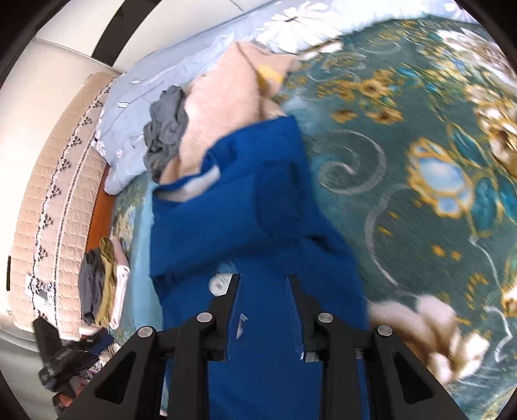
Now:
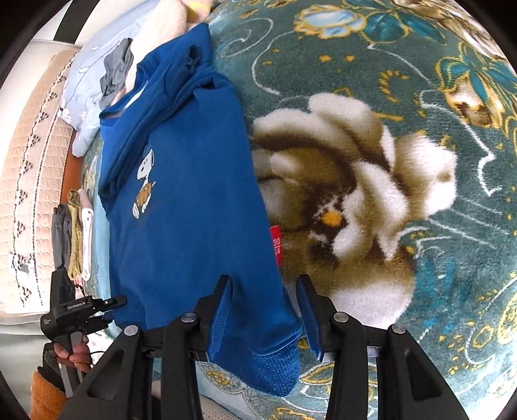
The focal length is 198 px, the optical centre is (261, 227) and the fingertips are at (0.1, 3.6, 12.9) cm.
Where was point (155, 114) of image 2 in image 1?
[246, 244]
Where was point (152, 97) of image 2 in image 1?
[237, 215]
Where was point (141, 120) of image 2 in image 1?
[222, 239]
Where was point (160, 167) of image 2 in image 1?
[252, 304]
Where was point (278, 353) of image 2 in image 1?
out of view
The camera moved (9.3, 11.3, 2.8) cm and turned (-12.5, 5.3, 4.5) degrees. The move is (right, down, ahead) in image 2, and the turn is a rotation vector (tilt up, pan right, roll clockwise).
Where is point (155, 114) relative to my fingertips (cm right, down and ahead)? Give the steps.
Same point in image 1: (246, 244)
Lens distortion: too large to triangulate
Depth ≈ 19.1 cm
Right of the camera ≈ -13.1 cm
Down from the camera ≈ -14.0 cm
From the fingertips = (right, down, depth) − fingertips = (-13.1, -14.0, 19.1) − (0.1, 3.6, 12.9) = (-13.2, -17.6, 6.2) cm
If I closed now, would that point be between the fingertips? no
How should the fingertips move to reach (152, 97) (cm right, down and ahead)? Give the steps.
Same point in image 1: (237, 215)
Lens distortion: too large to triangulate
Depth ≈ 19.1 cm
Right of the camera ≈ -14.4 cm
Down from the camera ≈ -17.1 cm
From the fingertips = (right, down, depth) − fingertips = (-14.4, -17.1, 19.1) − (0.1, 3.6, 12.9) = (-14.5, -20.7, 6.2) cm
If I closed now, would that point be between the fingertips? no
